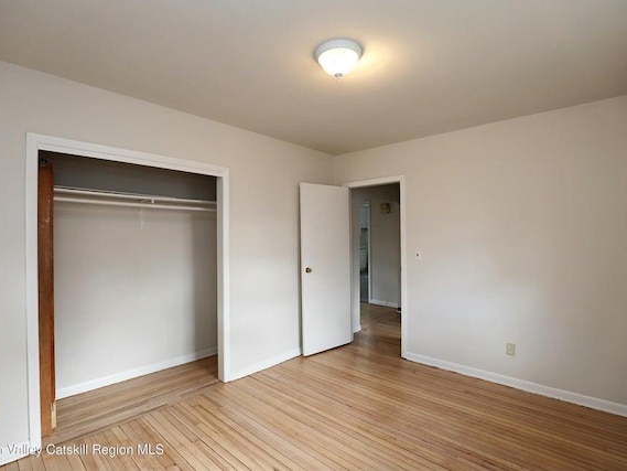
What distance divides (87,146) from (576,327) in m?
3.98

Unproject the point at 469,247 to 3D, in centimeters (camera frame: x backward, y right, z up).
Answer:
(-326, 154, -12)

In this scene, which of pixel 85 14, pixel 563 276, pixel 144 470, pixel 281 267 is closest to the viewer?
pixel 85 14

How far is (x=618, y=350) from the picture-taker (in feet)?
8.28

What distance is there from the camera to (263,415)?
2507 mm

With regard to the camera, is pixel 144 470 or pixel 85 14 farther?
pixel 144 470

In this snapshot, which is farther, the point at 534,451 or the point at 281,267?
the point at 281,267

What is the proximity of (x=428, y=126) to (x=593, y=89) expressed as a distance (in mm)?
1211

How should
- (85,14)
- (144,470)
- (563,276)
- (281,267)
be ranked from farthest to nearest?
(281,267)
(563,276)
(144,470)
(85,14)

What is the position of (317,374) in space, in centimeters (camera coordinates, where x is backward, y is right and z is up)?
(-326, 4, -138)

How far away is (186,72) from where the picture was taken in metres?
2.12

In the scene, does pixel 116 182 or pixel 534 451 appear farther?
pixel 116 182

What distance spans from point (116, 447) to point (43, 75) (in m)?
2.45

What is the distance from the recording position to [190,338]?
3.63 metres

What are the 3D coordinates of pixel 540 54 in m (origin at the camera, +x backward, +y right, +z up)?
(-1.94, 1.33, 1.06)

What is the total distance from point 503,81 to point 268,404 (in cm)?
298

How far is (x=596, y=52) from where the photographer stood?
1918 millimetres

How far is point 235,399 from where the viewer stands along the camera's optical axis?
2.75 meters

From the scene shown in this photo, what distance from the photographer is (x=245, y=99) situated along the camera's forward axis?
2.54m

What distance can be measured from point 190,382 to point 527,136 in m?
3.79

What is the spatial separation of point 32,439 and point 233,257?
1835 millimetres

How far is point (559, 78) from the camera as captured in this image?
7.32 ft

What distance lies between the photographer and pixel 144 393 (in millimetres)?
2845
